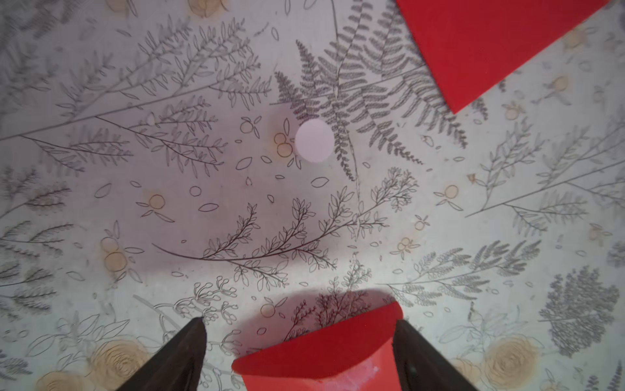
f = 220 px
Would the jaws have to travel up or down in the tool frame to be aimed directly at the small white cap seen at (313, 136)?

up

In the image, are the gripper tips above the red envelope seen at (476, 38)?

no

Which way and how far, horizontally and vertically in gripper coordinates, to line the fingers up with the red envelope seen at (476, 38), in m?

right: 0.094 and up: 0.109

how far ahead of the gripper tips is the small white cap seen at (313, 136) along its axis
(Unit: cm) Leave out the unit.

3.7

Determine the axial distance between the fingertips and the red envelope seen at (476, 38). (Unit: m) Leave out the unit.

0.083

